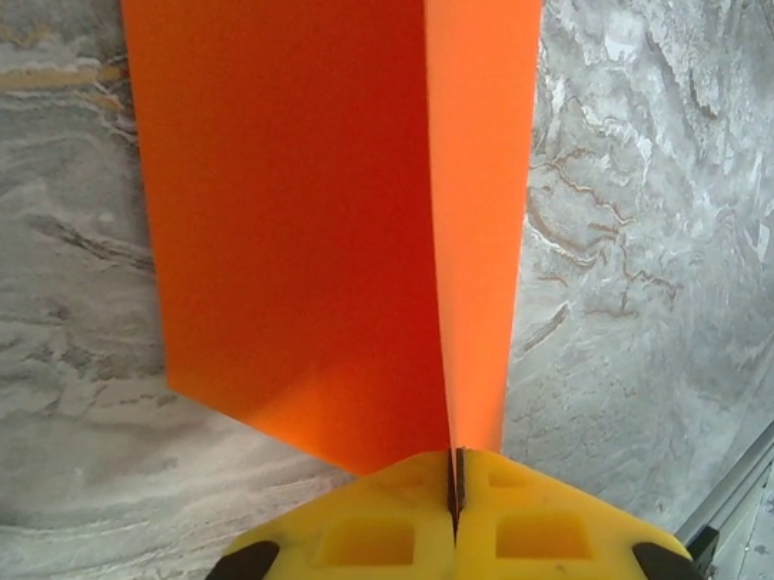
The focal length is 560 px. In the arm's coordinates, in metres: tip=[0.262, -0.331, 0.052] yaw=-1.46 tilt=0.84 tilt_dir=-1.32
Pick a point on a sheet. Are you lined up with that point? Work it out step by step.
Sheet: at (311, 186)
Where the gripper would land if lowered straight down: (316, 399)
Error right in the image ≈ -0.014 m
Error up in the image ≈ 0.050 m
Image right, in the arm's axes = (cos(yaw), sin(yaw)) = (cos(-1.46), sin(-1.46)) = (0.111, -0.994)
Image up, in the arm's axes = (-sin(yaw), cos(yaw)) = (0.994, 0.111)
Move = error right × image right + error up × image up = -0.014 × (0.111, -0.994) + 0.050 × (0.994, 0.111) = (0.048, 0.019) m
Target = tip + move = (0.262, -0.331) + (0.048, 0.019) = (0.310, -0.312) m
Distance to move = √(0.048² + 0.019²) = 0.052 m
Lined up (within 0.02 m)? 0.052 ≥ 0.02, so no
